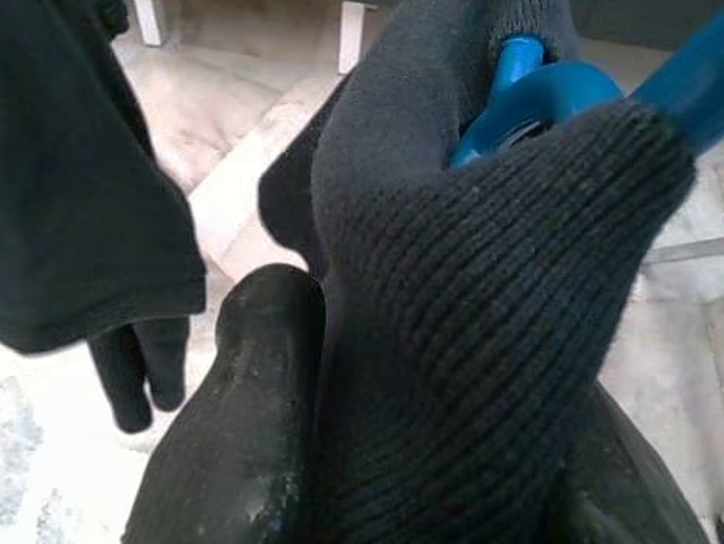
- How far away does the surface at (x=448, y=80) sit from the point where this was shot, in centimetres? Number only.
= 9.6
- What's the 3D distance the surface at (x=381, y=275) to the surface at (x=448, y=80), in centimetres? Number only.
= 4.7
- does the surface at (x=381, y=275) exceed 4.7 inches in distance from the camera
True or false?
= False.
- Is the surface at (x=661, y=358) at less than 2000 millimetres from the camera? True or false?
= True.
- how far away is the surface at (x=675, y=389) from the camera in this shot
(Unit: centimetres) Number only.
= 86.0
